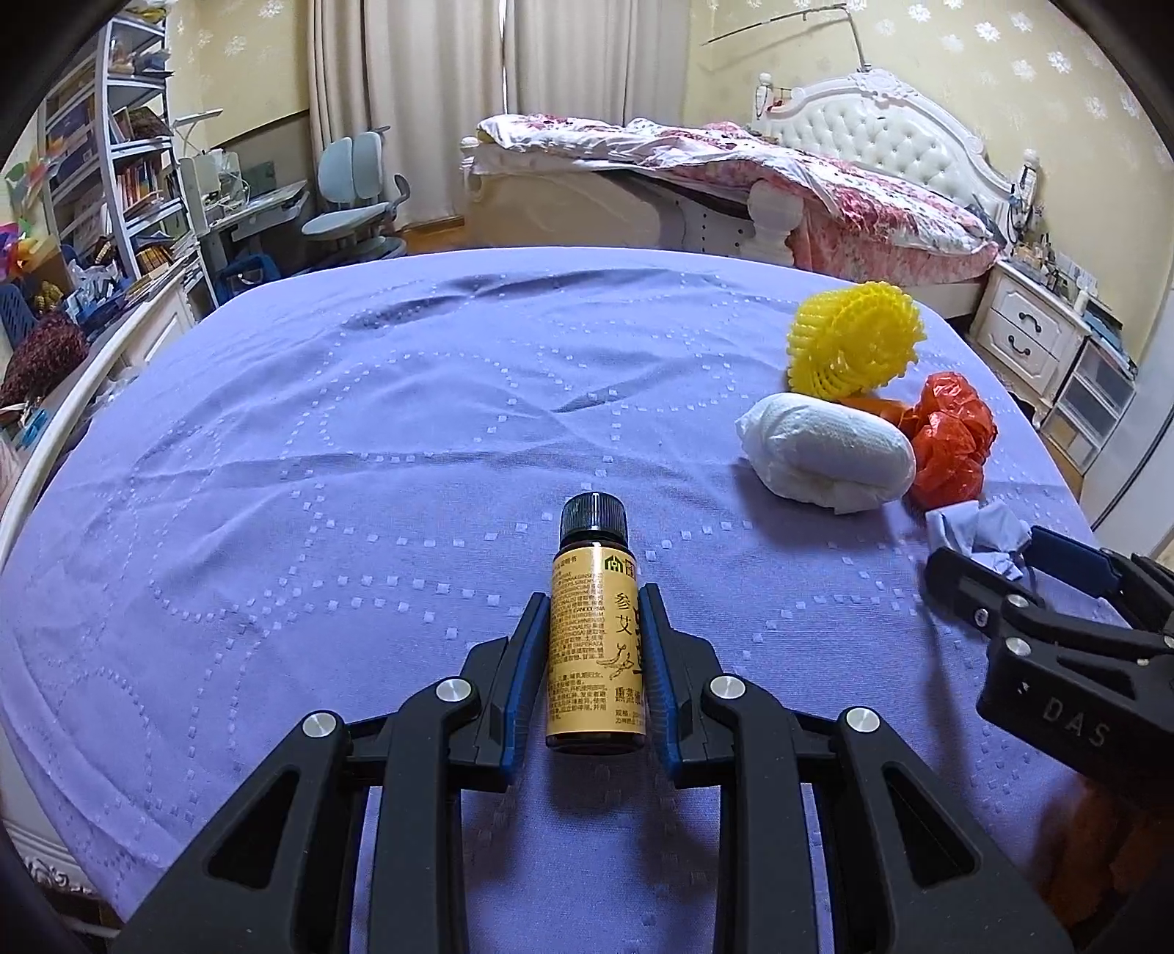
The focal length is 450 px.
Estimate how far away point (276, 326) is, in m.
0.280
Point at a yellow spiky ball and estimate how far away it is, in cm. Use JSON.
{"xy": [850, 339], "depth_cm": 17.2}
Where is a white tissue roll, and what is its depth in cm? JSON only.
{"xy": [841, 459], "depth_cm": 14.0}
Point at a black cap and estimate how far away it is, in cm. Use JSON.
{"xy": [588, 514], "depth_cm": 12.3}
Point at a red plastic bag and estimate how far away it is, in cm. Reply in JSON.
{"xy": [952, 428], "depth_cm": 13.9}
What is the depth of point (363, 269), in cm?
35.2
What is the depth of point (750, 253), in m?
0.633
